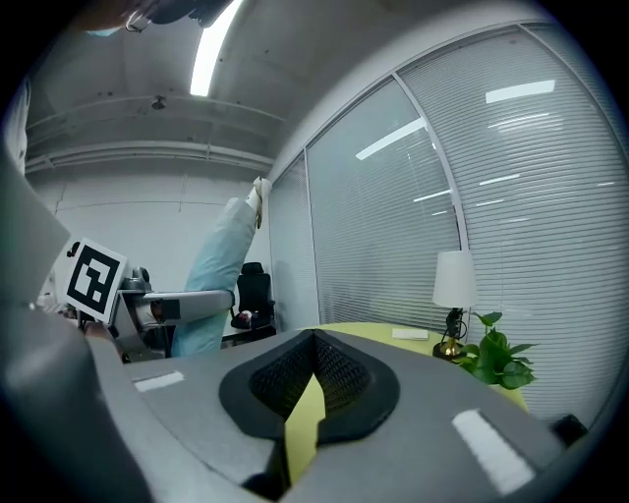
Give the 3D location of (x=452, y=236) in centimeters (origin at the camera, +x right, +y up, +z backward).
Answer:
(62.5, 7.3, -52.9)

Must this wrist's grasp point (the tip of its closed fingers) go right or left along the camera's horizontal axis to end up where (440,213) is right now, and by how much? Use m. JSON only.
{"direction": "right", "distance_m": 0.601}

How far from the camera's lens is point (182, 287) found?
1.587m

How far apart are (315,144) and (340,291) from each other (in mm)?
1391

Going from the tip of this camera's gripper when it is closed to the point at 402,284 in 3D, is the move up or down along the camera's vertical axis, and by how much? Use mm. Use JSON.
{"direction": "down", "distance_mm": 121}

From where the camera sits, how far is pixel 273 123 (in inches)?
75.45

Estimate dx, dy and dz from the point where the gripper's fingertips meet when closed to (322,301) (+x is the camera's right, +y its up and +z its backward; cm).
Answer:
(7.6, -37.1, -114.6)

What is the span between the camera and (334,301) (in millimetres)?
1141

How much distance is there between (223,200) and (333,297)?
2.127 m

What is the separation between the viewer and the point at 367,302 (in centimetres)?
90.8

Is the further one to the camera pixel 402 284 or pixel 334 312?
pixel 334 312

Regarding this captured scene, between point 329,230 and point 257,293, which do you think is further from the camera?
point 257,293

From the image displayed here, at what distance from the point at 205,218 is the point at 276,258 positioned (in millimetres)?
1222

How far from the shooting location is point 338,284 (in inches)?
43.58

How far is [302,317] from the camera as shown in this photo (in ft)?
5.064

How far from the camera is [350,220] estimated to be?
1011 mm

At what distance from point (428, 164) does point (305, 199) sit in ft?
3.606

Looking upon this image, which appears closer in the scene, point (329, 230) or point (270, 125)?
point (329, 230)

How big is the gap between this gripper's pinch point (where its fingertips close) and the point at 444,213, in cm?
79.2

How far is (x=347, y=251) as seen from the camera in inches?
40.81

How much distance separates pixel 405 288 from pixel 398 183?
58.2 cm

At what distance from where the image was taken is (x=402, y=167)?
693mm

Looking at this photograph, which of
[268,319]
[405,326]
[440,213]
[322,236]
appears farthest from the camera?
[268,319]

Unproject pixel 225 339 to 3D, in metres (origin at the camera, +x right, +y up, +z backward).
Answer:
(-1.313, -1.283, -1.809)

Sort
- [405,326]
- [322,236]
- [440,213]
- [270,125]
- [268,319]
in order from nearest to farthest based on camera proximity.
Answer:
1. [440,213]
2. [405,326]
3. [322,236]
4. [268,319]
5. [270,125]

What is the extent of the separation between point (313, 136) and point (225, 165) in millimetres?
1706

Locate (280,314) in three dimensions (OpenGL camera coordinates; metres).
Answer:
(-0.489, -0.893, -2.001)
